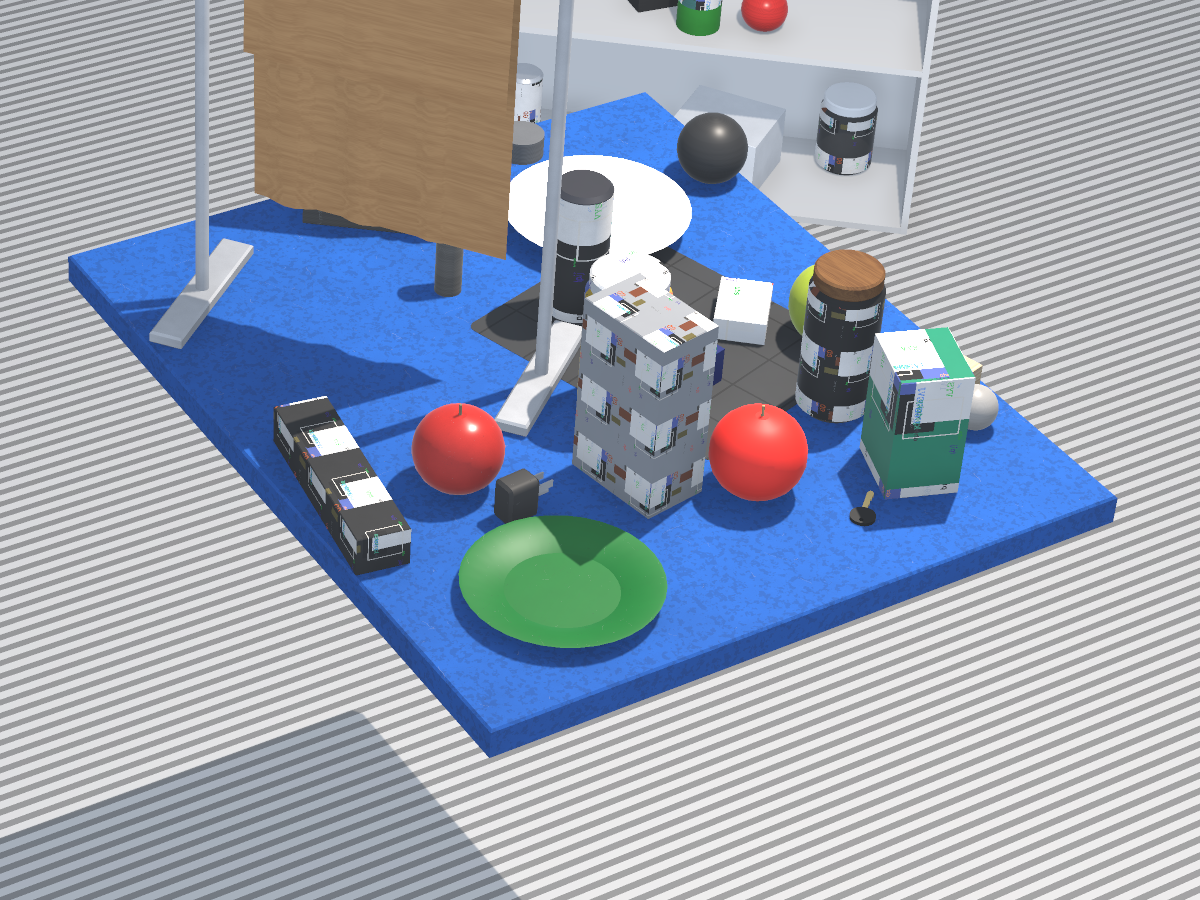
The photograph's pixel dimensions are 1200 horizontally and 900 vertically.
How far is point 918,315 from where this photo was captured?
485.2 centimetres

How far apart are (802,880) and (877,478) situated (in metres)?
1.048

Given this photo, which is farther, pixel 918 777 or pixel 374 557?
pixel 918 777

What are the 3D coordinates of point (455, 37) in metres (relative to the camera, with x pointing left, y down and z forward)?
(0.117, -0.334, 2.917)

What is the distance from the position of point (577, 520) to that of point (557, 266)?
0.303 m

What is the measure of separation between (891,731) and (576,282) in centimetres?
118.7

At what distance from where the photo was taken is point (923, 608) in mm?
4356

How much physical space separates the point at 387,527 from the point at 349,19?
16.54 inches

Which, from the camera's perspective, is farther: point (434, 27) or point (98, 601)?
point (98, 601)

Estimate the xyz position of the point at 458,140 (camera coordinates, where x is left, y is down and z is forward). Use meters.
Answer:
(0.118, -0.258, 3.002)

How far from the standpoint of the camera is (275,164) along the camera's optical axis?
307.9cm

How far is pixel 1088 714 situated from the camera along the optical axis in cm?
422.0

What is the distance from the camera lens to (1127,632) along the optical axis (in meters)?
4.345

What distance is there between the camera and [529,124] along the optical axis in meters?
3.396

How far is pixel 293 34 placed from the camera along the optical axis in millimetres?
2966

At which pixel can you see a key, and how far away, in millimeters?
[863, 512], 2985 millimeters

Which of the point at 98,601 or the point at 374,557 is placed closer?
the point at 374,557

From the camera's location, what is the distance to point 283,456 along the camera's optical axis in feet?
9.831

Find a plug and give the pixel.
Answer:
(519, 495)
